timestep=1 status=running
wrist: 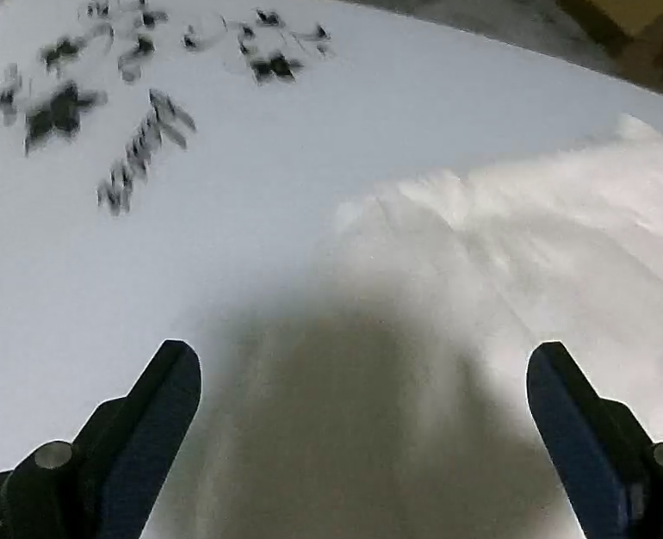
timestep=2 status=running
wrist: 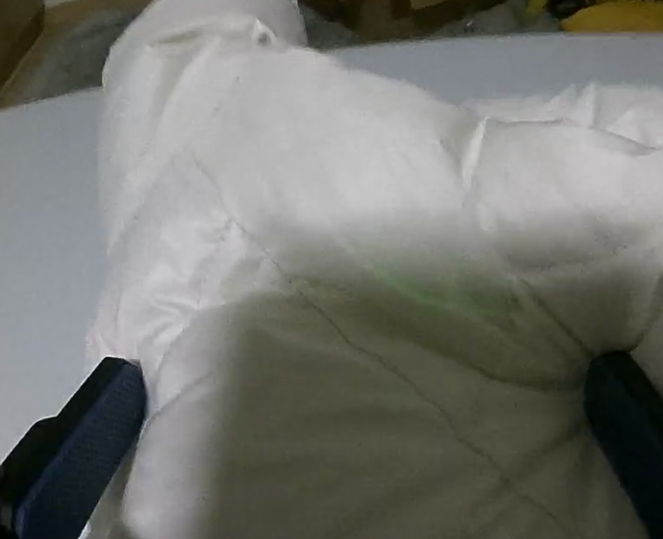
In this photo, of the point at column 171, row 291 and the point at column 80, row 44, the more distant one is the point at column 80, row 44.
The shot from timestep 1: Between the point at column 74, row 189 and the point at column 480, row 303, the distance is 9 in.
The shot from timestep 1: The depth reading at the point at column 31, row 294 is 9 in.
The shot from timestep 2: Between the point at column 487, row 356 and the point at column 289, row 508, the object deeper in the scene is the point at column 487, row 356.
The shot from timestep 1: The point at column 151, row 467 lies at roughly 3 in from the camera.
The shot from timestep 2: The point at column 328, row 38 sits 38 in from the camera.
